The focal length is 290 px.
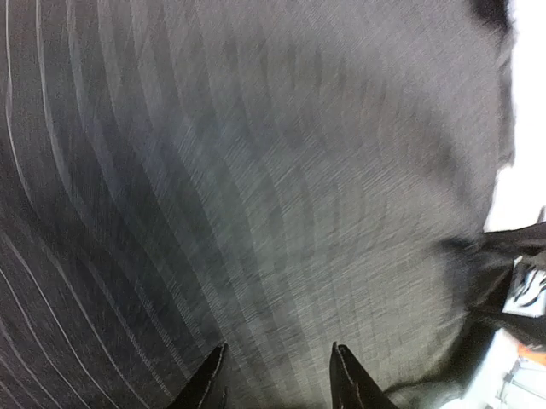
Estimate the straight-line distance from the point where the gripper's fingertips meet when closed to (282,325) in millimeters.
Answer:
23

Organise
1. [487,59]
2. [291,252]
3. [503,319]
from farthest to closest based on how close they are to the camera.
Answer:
[487,59], [503,319], [291,252]

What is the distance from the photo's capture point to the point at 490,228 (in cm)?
20.5

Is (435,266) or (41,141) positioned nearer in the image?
(41,141)

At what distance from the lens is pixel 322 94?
10.8cm

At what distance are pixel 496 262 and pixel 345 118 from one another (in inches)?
8.25

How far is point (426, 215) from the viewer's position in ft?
0.498

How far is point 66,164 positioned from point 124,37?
4.4 cm

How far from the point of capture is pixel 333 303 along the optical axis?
12.7cm

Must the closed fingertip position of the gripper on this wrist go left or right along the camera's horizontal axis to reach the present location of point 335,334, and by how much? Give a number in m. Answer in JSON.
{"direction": "right", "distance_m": 0.027}

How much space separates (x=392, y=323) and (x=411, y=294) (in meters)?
0.021

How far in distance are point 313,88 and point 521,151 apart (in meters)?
0.288

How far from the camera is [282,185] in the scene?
0.106 metres

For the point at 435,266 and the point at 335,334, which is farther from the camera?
the point at 435,266

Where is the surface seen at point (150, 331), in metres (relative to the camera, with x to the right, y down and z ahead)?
(-0.045, 0.043, 0.088)

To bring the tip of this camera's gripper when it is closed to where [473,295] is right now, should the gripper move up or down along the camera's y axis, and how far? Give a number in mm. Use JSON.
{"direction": "down", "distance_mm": 21}

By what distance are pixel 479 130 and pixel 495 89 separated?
63 millimetres

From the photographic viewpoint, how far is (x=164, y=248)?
0.288 ft

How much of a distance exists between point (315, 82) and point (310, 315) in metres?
0.099

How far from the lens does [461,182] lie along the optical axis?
0.168 meters

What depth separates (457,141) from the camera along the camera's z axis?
161 millimetres

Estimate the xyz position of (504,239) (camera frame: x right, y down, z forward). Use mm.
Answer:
(178, 23, 177)

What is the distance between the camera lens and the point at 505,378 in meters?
0.506

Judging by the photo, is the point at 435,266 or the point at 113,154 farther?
the point at 435,266

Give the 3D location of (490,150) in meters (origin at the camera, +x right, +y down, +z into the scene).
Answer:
(0.174, -0.049, 0.189)

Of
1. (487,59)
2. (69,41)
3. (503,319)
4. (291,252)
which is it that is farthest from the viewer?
(487,59)

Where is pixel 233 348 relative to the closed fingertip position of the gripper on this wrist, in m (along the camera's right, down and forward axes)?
(-0.019, 0.003, 0.013)
